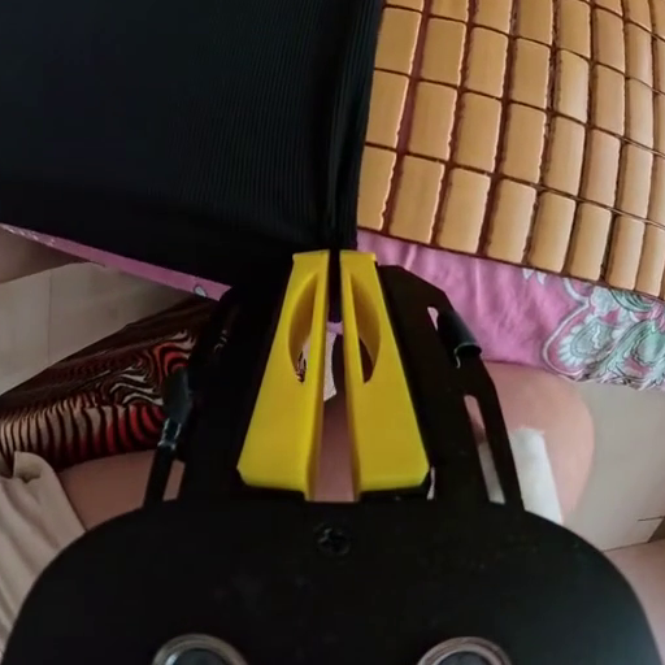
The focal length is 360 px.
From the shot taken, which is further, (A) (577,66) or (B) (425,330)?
(A) (577,66)

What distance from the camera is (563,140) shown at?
128 mm

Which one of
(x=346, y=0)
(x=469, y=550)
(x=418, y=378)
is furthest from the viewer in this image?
(x=346, y=0)

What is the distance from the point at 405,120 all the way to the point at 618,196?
0.11m

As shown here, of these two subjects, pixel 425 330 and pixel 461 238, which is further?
pixel 461 238

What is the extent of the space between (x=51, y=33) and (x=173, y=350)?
0.864 feet

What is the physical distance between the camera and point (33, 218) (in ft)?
0.54

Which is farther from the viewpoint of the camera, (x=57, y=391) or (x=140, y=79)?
(x=57, y=391)

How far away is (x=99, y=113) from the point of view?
13.9 cm

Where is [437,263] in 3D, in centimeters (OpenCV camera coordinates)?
(4.6, -2.9, 15.3)

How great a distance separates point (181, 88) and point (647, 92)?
0.23m

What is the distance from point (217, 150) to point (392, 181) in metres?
0.08

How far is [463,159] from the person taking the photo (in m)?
0.14

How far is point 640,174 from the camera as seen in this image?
0.13 metres

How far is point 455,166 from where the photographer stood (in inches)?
5.42

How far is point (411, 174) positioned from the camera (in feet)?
0.46

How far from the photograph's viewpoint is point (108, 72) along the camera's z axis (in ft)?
0.43

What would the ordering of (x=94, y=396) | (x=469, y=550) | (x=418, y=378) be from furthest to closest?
(x=94, y=396) → (x=418, y=378) → (x=469, y=550)

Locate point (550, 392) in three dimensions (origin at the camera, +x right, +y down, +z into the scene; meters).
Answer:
(0.121, 0.038, 0.185)

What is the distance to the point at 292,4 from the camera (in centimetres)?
11.9

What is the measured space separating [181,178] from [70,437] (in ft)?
0.67

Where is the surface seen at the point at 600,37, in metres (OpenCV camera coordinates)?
(0.137, -0.138, 0.110)

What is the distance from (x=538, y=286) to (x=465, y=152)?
0.07 m
